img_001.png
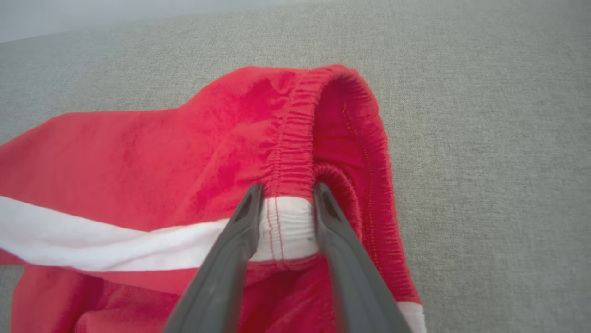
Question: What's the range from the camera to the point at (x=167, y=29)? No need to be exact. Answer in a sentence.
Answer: The distance between the lens and the point at (x=167, y=29) is 20 cm.

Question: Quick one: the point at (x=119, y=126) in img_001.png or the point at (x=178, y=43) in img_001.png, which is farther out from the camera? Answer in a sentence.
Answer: Given the point at (x=178, y=43) in img_001.png and the point at (x=119, y=126) in img_001.png, the farther one from the lens is the point at (x=178, y=43) in img_001.png.

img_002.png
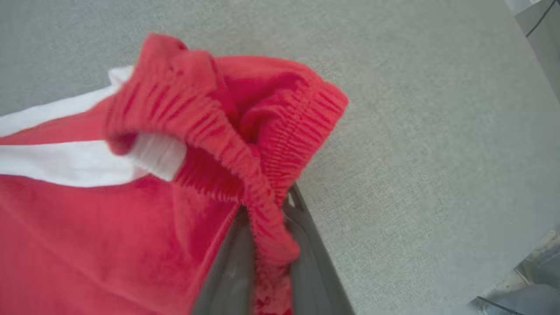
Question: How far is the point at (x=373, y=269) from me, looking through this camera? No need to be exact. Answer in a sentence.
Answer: Along the camera's viewing axis, the point at (x=373, y=269) is 18 cm out.

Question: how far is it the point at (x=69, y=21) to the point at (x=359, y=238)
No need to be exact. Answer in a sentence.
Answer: As the crow flies, the point at (x=69, y=21) to the point at (x=359, y=238) is 29 cm.

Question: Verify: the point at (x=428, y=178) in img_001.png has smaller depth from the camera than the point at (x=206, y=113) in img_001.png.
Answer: Yes.

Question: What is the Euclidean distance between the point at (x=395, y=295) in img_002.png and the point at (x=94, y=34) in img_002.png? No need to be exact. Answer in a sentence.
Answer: The distance from the point at (x=395, y=295) in img_002.png to the point at (x=94, y=34) in img_002.png is 33 cm.

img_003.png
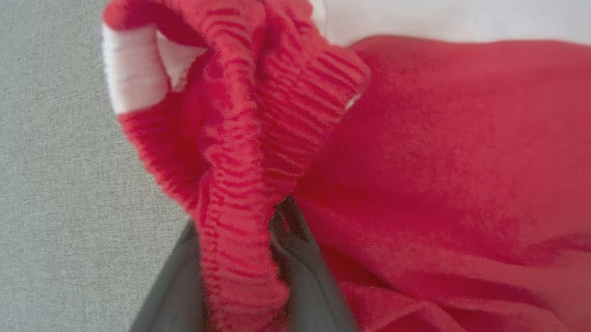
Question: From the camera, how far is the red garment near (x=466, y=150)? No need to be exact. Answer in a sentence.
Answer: The camera is separated from the red garment near (x=466, y=150) by 13 cm.

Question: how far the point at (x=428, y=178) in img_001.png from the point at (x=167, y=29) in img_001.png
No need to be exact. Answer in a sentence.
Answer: The direct distance between the point at (x=428, y=178) in img_001.png and the point at (x=167, y=29) in img_001.png works out to 25 cm.

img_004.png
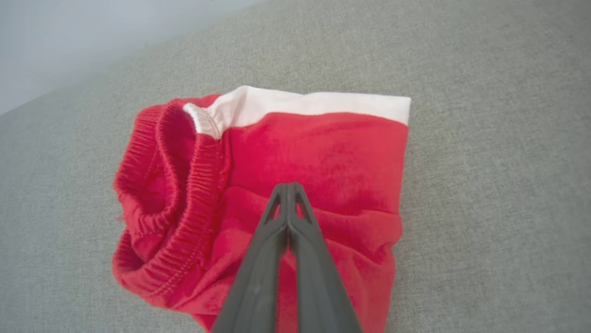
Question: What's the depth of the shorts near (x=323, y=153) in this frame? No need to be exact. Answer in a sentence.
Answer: From the lens, the shorts near (x=323, y=153) are about 15 cm away.

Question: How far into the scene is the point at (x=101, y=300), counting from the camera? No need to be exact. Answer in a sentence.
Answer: The camera is separated from the point at (x=101, y=300) by 16 cm.

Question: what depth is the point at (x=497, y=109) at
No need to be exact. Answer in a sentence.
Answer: Looking through the camera, the point at (x=497, y=109) is about 15 cm away.

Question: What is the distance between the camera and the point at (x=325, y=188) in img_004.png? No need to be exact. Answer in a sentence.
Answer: The point at (x=325, y=188) in img_004.png is at a depth of 14 cm.

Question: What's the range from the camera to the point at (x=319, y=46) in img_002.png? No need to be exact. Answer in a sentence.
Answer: The point at (x=319, y=46) in img_002.png lies at roughly 16 cm from the camera.

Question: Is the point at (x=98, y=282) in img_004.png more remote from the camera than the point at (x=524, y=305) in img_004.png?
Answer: Yes.

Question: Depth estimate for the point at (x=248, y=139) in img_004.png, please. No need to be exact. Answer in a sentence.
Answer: The distance between the camera and the point at (x=248, y=139) in img_004.png comes out to 16 cm.

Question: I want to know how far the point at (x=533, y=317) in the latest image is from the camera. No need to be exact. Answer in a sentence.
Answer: From the lens, the point at (x=533, y=317) in the latest image is about 12 cm away.

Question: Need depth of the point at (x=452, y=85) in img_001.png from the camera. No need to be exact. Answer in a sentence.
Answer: Looking through the camera, the point at (x=452, y=85) in img_001.png is about 16 cm away.

